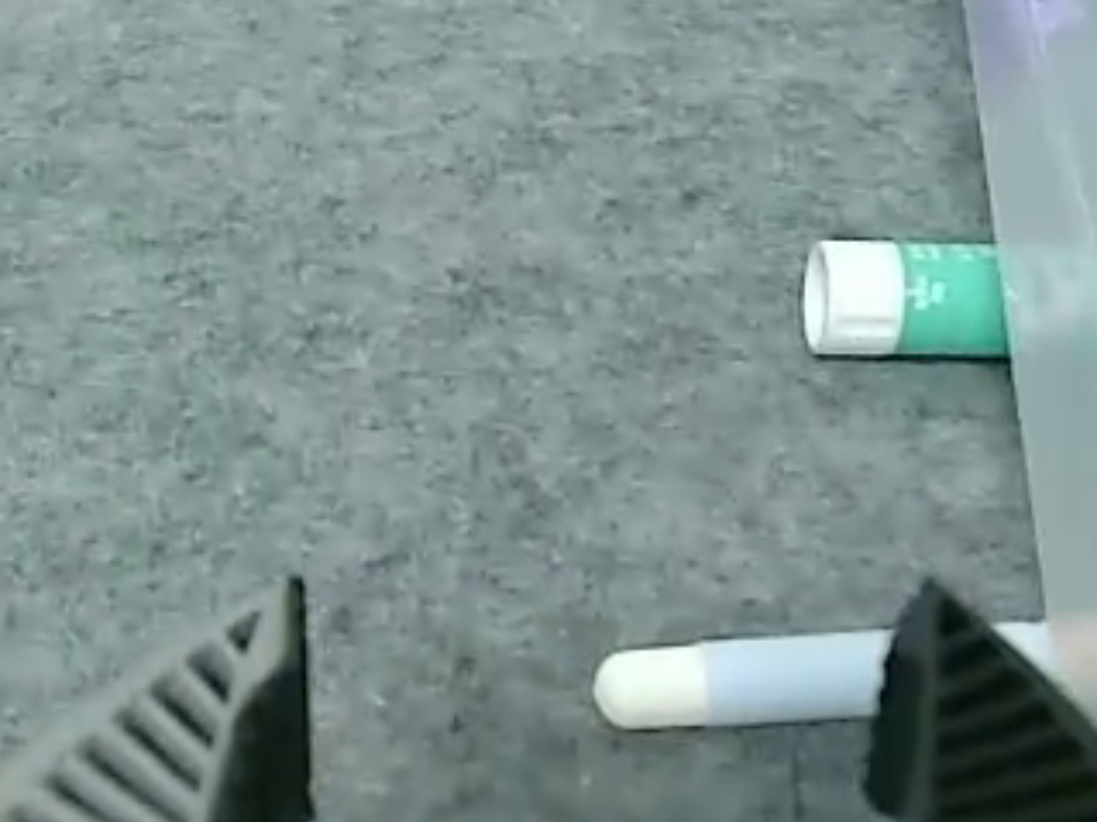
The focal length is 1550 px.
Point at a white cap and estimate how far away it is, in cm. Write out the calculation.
Position in the image: (857, 280)
Endpoints: (852, 242), (852, 355)
Size in pixels = 355 − 242 = 113 px
Actual size ≈ 2.0 cm
Distance = focal length × actual size ÷ size in pixels = 1550 × 2.0 ÷ 113 = 27.4 cm
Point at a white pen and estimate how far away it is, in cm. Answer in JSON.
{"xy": [789, 675], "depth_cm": 22.2}
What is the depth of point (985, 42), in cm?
32.8
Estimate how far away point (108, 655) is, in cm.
23.5
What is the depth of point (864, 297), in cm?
26.3
